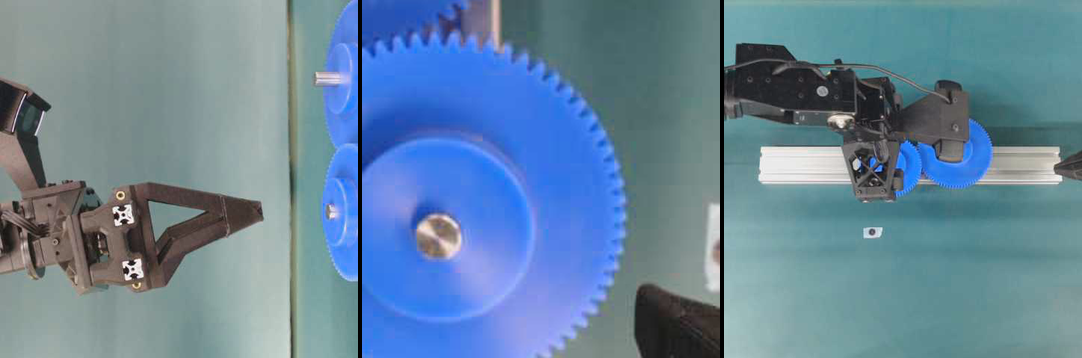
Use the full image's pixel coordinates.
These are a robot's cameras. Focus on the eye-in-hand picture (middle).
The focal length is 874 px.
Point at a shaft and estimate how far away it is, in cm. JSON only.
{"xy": [438, 234], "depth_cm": 22.8}
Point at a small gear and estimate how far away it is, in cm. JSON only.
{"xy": [441, 204], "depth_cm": 22.8}
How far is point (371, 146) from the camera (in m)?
0.231
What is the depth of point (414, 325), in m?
0.249
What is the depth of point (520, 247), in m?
0.234
